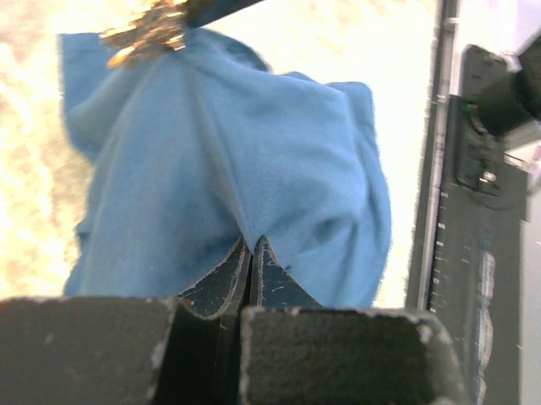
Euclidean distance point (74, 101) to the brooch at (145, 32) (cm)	22.2
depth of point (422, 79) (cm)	40.8
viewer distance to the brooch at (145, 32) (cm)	10.8
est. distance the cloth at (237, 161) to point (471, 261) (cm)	34.0
